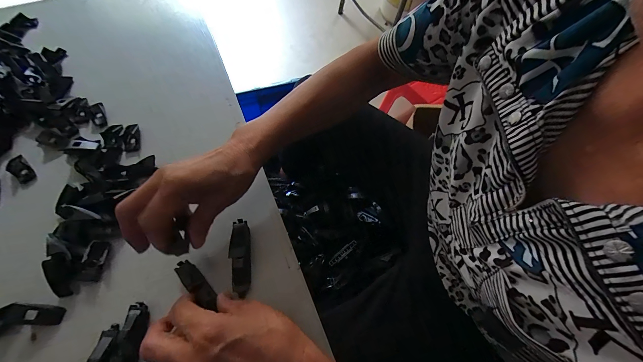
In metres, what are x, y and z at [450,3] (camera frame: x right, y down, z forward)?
(0.117, -0.161, 0.246)

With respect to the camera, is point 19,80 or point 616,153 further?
point 19,80

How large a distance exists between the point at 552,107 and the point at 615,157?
0.147 feet

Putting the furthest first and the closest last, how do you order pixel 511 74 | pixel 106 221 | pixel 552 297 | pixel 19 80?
pixel 19 80 > pixel 106 221 > pixel 511 74 > pixel 552 297

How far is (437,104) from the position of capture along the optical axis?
64.7cm

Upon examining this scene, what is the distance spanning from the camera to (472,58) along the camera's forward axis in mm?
247

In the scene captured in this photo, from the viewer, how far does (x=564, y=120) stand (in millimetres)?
179

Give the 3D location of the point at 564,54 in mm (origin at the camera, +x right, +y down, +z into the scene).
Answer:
(153, -79, 171)

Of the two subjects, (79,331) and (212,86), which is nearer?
(79,331)

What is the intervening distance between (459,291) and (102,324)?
0.421 metres

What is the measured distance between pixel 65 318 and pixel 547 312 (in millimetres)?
432

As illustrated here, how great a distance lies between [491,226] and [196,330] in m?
0.256

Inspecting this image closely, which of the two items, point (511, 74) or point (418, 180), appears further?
point (418, 180)

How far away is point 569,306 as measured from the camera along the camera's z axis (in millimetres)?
177

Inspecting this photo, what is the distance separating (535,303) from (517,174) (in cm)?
9.6

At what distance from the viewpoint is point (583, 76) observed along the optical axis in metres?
0.161

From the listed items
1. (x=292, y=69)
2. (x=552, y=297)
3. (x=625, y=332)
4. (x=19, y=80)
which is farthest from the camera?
(x=292, y=69)

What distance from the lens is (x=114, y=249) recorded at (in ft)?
1.007

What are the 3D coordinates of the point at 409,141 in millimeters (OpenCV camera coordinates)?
(182, -81, 563)

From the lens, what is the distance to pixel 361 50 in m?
0.337

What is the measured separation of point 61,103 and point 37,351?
0.308m

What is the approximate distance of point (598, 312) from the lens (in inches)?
6.40

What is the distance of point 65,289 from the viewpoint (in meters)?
0.283
